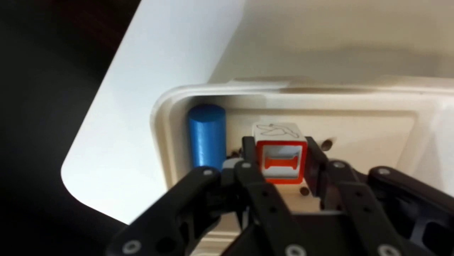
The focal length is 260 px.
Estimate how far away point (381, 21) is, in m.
0.175
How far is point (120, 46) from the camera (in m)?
0.197
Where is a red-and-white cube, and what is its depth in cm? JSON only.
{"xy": [280, 132], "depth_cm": 16.3}
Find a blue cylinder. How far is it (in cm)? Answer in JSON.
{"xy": [208, 138], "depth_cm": 19.6}
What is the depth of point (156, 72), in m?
0.205
